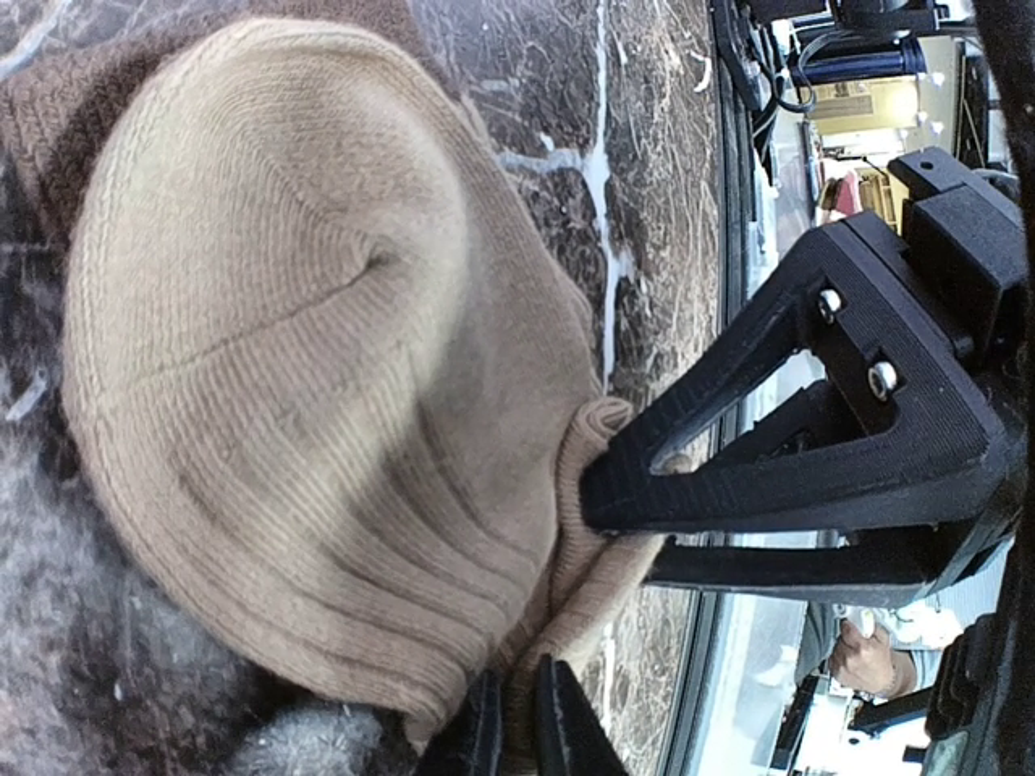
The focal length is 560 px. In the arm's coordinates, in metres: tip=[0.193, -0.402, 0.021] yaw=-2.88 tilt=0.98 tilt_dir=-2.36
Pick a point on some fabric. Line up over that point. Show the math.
Fabric: at (340, 416)
Where the gripper would land: (516, 679)
Offset right in the image ~ -0.031 m
Offset up in the image ~ 0.049 m
Image right, in the arm's axes = (cos(yaw), sin(yaw)) = (cos(-2.88), sin(-2.88)) = (-0.966, -0.259)
Image up, in the arm's axes = (-sin(yaw), cos(yaw)) = (0.259, -0.966)
Move = offset right * image right + offset up * image up = -0.031 * (-0.966, -0.259) + 0.049 * (0.259, -0.966) = (0.043, -0.039) m
New position = tip + move = (0.193, -0.402) + (0.043, -0.039) = (0.236, -0.441) m
Distance to move = sqrt(0.043**2 + (-0.039)**2) = 0.058 m
Already lined up (within 0.02 m)? 0.058 >= 0.02, so no
